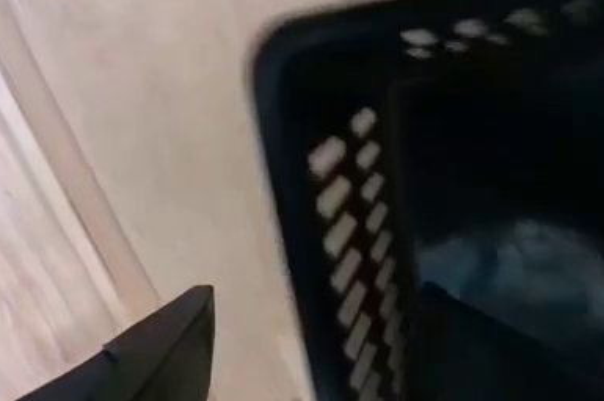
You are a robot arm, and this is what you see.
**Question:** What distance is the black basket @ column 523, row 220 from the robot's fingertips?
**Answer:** Approx. 63mm.

